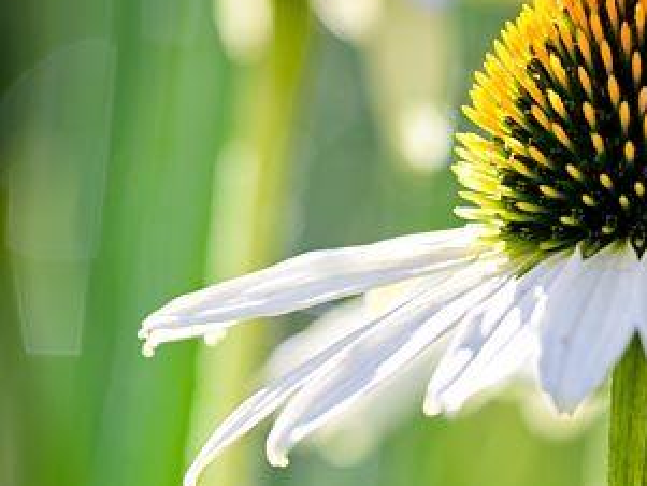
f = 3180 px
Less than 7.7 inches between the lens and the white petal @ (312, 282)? Nope.
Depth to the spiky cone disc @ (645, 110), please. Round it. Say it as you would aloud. Twelve inches.
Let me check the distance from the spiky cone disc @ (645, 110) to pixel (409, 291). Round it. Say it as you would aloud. One inch.
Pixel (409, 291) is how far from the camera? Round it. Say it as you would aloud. Twelve inches.
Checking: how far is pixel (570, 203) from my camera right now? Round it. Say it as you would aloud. Twelve inches.
